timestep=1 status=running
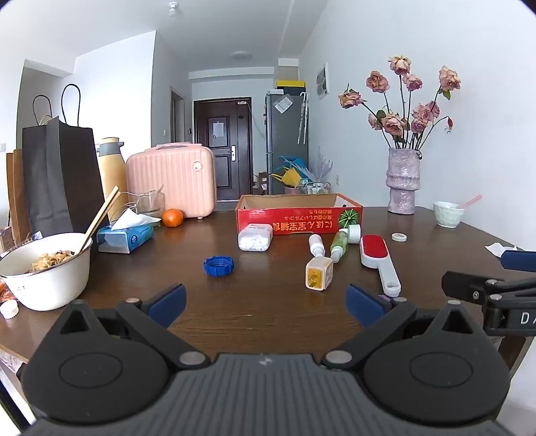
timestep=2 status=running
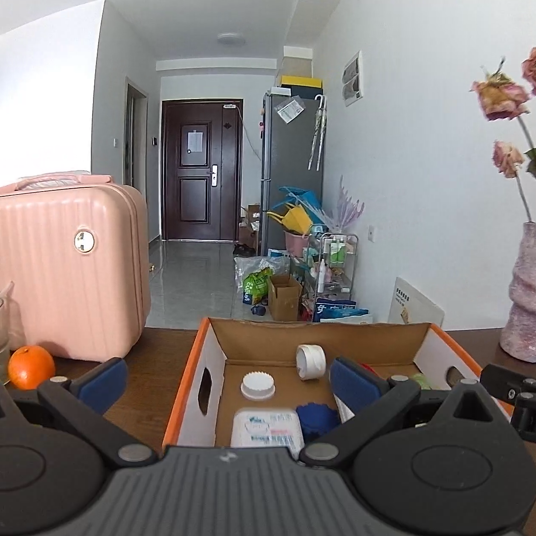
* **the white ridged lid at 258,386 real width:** 4 centimeters.
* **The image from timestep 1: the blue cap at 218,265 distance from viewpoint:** 44 centimeters.
